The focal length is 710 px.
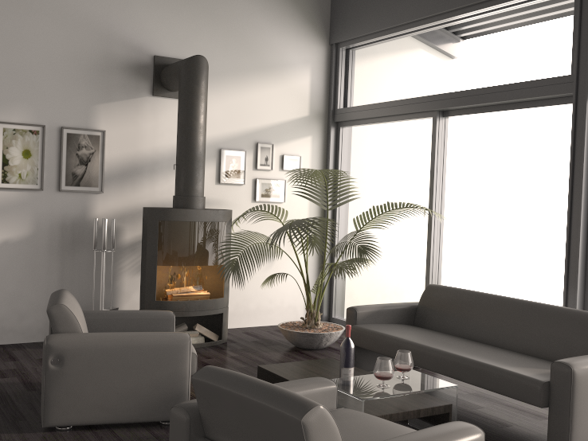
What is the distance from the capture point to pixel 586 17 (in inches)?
198

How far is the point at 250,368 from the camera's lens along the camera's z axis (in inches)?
222

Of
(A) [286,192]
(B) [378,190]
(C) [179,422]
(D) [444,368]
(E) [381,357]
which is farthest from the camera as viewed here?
(B) [378,190]

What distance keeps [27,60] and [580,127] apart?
4.55 metres

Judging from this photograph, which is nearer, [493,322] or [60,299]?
[60,299]

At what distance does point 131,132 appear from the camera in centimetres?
663

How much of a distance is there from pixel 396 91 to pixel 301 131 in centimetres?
141

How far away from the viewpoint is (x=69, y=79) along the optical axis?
6.31 meters

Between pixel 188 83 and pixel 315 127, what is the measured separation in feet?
6.17

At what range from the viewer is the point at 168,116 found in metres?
6.82

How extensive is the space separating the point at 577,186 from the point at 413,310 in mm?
1606

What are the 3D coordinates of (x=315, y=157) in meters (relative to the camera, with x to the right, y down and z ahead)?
(0.24, -0.69, 7.73)

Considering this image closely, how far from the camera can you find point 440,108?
630 cm

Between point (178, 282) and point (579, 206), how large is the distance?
3.55m

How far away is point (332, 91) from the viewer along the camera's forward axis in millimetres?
7688

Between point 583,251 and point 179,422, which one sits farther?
point 583,251

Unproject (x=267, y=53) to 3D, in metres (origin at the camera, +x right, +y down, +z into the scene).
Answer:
(-0.28, -1.74, 7.35)

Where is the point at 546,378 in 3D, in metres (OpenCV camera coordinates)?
(1.43, 0.89, 4.00)

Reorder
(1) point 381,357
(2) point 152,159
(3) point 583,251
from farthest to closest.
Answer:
(2) point 152,159, (3) point 583,251, (1) point 381,357

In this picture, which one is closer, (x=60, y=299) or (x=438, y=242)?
(x=60, y=299)

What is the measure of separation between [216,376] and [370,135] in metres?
5.79

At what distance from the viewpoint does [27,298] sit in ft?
20.4

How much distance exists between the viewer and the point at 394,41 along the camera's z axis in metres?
8.23
